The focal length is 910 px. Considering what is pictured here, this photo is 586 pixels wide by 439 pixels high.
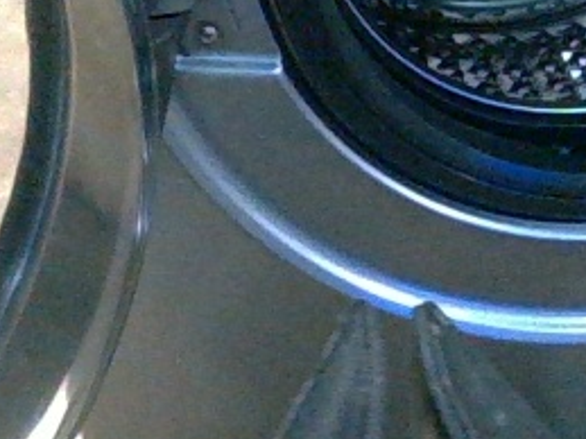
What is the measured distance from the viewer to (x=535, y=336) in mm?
539

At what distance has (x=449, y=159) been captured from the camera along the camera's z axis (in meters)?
0.508

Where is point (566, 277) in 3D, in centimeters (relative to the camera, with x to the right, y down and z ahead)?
(15.9, 3.3, 52.7)

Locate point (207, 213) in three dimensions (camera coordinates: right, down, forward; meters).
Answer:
(-0.048, -0.004, 0.506)

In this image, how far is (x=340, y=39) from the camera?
45.6 centimetres

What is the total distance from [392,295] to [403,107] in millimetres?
112

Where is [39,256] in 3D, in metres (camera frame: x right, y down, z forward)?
(-0.093, 0.013, 0.332)

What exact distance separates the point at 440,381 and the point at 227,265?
44.4 centimetres

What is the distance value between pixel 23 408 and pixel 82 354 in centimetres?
2.9

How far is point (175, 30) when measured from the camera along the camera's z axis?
40.9cm

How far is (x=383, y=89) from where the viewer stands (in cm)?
48.1

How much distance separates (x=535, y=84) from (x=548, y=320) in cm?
33.0

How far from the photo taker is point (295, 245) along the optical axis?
51.4cm

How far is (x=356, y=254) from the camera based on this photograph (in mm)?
524

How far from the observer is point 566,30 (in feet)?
2.785

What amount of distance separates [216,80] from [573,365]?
290 millimetres

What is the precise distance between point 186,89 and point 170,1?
0.065 meters

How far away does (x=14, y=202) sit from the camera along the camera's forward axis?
0.330m
